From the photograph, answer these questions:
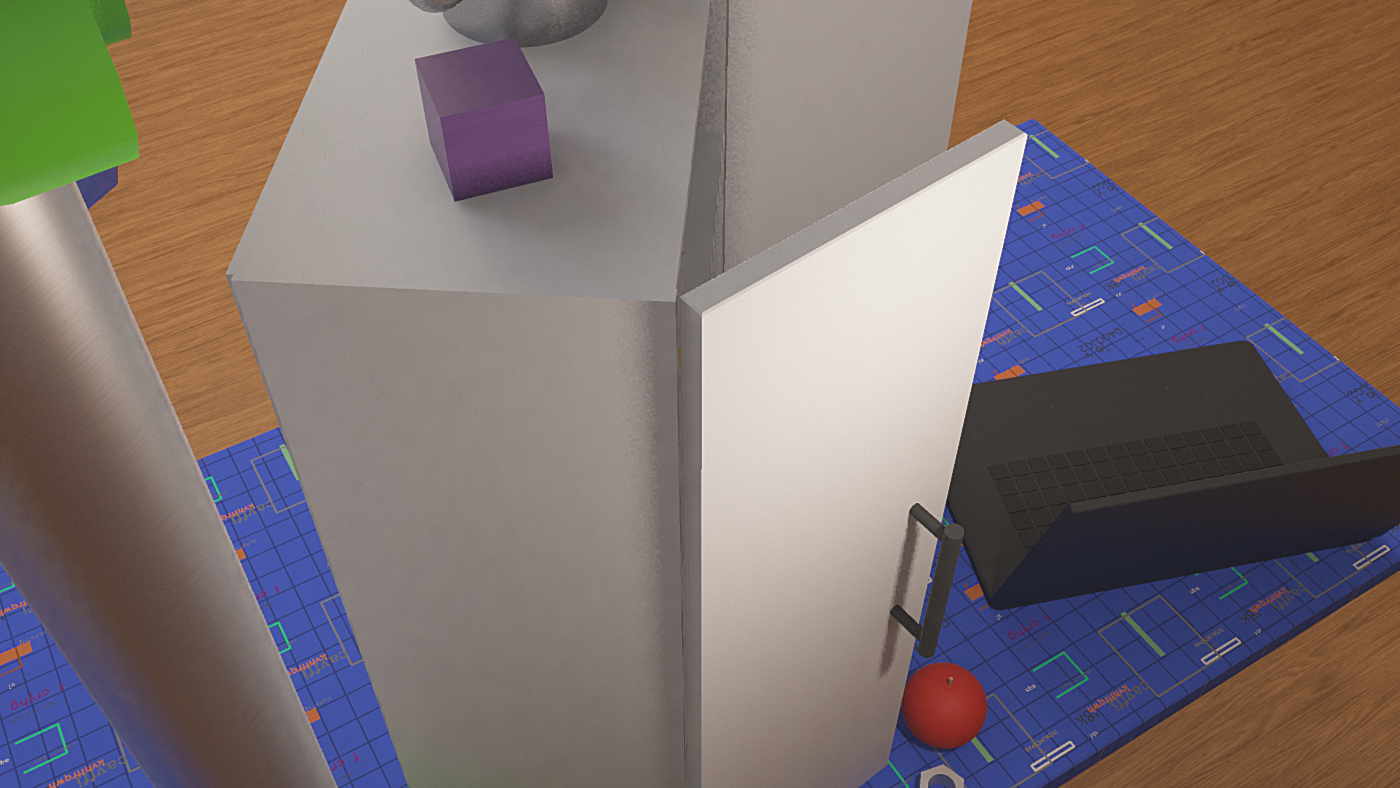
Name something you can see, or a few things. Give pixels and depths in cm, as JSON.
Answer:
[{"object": "laptop", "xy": [1144, 445], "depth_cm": 124.2}]

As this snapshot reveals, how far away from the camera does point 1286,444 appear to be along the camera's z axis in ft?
4.077

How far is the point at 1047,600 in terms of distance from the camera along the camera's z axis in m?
1.139

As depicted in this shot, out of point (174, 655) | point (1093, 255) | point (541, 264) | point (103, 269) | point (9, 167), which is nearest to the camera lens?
point (9, 167)

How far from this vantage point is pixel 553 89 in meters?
0.616

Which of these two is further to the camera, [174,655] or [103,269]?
[174,655]

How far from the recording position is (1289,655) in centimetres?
195.2

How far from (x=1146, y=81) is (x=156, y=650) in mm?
2783

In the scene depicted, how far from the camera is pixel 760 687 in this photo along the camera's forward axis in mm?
782

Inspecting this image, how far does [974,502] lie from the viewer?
3.930 feet

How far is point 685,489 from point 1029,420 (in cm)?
72.0

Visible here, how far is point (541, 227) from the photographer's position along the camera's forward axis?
552mm

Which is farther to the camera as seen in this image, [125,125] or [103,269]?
[103,269]

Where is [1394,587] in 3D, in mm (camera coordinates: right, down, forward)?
(1044, 291, 2030)

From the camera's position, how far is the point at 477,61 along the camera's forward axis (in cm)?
55.6

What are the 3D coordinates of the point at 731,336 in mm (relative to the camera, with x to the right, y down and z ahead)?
(13, -23, 540)

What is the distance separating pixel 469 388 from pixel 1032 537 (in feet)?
2.384

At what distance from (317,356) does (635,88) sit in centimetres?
18.7
